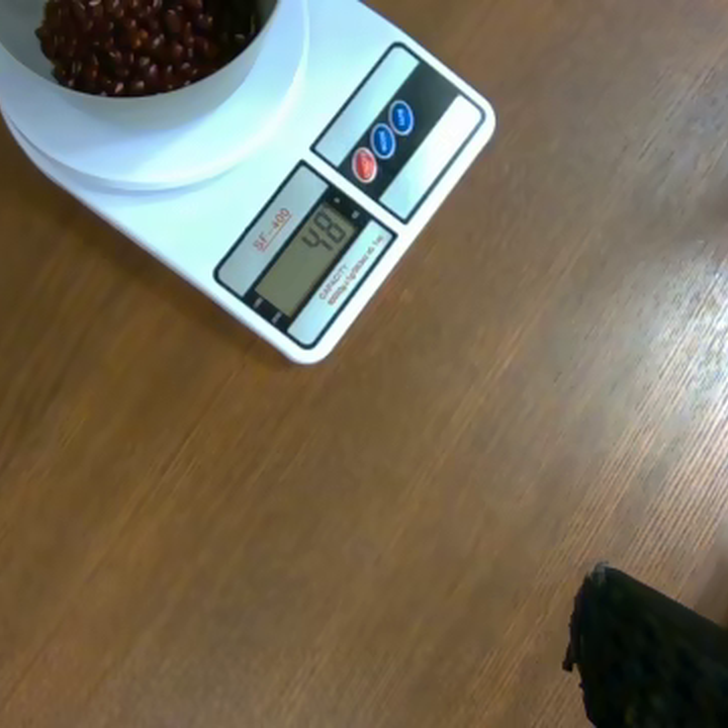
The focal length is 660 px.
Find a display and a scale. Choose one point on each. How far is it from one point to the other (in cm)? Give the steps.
Display: pixel (314, 249), depth ≈ 29.5 cm
Scale: pixel (274, 185), depth ≈ 29.5 cm
Offset in the image plane ≈ 3.4 cm
Depth offset = 29.5 - 29.5 = 0.0 cm
Straight-line distance = sqrt(offset in the image plane^2 + depth offset^2) = sqrt(3.4^2 + 0.0^2) = 3.4 cm
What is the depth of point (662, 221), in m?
0.316
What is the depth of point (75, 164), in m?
0.280
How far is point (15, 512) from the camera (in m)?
0.298
